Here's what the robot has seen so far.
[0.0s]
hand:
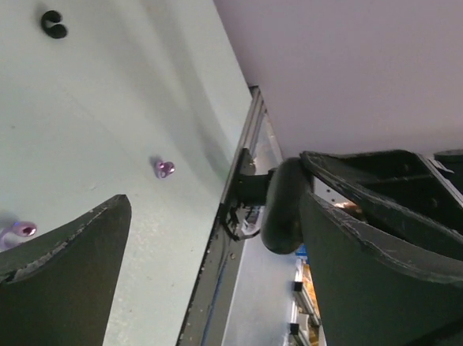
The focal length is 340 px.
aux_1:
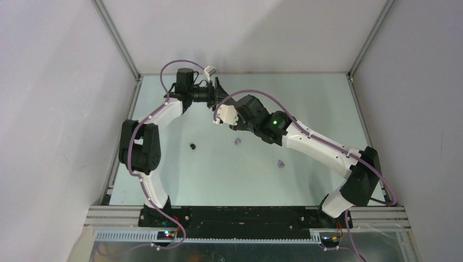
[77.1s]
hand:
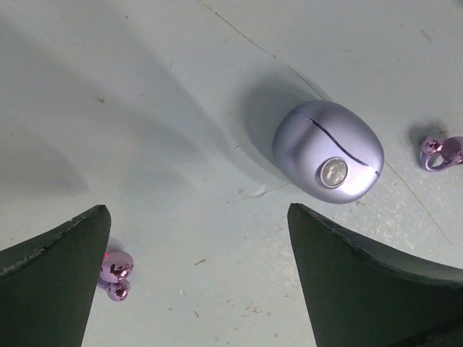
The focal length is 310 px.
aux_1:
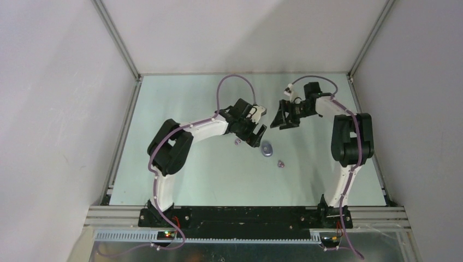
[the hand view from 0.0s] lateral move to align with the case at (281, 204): Right by 3.7cm.
